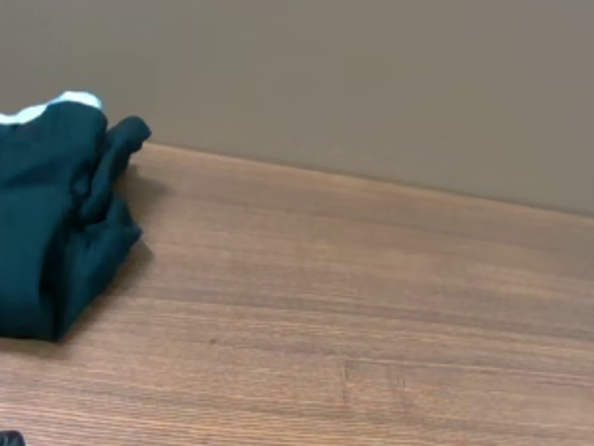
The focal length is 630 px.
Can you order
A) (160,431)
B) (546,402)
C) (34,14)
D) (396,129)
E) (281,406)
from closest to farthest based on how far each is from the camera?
(160,431), (281,406), (546,402), (34,14), (396,129)

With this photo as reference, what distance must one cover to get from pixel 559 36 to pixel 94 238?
1.445 feet

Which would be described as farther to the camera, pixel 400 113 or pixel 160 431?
pixel 400 113

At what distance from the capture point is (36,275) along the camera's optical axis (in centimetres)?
34.2

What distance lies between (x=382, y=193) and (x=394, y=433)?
0.312 meters

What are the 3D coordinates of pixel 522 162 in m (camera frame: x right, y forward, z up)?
(0.232, 0.634, 0.062)

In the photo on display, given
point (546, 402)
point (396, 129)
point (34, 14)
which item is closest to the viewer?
point (546, 402)

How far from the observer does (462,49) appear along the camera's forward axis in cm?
57.2

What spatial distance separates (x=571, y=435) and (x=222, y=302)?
23.0 centimetres

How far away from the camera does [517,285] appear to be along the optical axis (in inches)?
19.92

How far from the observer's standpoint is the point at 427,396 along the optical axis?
1.215 feet

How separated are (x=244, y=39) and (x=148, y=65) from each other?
0.089 meters

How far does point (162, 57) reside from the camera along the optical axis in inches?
22.70

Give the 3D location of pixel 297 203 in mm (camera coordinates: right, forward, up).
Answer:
(1, 560, 17)

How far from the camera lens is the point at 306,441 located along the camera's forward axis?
32.5cm

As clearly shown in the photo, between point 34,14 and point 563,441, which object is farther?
point 34,14

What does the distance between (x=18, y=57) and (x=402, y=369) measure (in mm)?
431

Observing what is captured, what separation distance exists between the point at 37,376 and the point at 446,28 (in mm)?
435

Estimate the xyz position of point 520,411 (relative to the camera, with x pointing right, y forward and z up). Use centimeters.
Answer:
(13.7, 37.2, -11.5)

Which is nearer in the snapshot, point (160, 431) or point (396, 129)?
point (160, 431)

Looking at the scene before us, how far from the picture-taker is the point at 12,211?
384mm

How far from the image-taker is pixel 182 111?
1.977 ft

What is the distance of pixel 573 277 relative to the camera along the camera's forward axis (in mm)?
538
